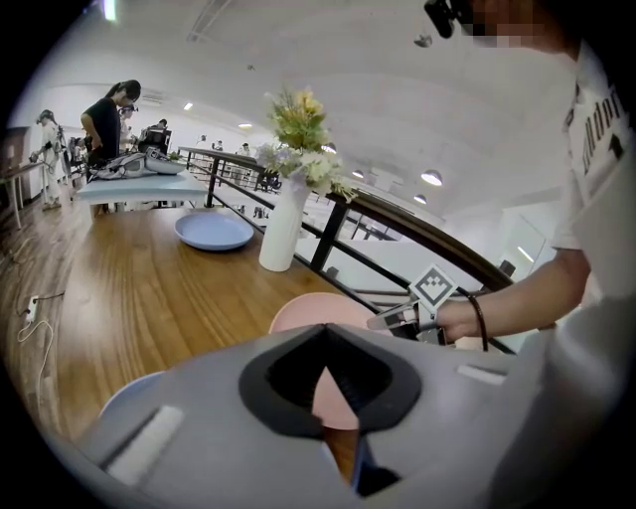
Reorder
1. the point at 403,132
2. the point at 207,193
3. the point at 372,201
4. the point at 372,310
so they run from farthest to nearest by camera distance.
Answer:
the point at 403,132
the point at 207,193
the point at 372,310
the point at 372,201

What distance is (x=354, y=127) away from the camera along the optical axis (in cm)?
388.4

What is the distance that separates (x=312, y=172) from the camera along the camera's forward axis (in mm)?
266

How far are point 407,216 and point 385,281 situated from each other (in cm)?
172.0

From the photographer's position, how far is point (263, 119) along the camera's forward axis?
11.043 ft

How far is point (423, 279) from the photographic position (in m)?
0.241

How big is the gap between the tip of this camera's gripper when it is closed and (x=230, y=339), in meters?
0.195

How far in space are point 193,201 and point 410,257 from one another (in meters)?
2.295

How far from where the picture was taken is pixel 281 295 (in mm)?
330

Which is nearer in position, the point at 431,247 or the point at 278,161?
the point at 278,161

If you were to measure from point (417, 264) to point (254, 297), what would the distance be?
79.41 inches

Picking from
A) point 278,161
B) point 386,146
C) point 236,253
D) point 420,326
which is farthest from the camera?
point 386,146

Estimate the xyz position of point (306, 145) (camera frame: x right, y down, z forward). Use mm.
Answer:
(-32, -221, 268)

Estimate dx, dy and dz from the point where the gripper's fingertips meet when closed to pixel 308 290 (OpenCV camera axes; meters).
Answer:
(-0.044, 0.048, 0.275)

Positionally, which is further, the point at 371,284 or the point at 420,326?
the point at 371,284

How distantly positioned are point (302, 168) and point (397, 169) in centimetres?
629.4

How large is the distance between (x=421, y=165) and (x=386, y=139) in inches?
57.37

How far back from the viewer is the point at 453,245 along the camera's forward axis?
0.409m

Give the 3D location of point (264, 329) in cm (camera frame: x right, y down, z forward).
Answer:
(-10.2, 13.7, 23.8)

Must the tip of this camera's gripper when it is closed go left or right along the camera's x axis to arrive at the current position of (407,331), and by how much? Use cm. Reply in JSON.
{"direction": "right", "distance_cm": 17.5}

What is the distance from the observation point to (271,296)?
31.6cm

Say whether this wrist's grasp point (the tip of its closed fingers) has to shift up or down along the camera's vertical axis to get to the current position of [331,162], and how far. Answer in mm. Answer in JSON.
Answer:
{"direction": "up", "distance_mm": 252}

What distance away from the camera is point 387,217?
50.3 cm

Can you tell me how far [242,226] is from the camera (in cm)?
51.0

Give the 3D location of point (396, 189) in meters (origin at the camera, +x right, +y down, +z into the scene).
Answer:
(3.211, -2.748, 5.822)

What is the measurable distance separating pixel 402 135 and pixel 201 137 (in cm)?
580.0

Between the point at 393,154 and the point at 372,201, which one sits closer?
the point at 372,201
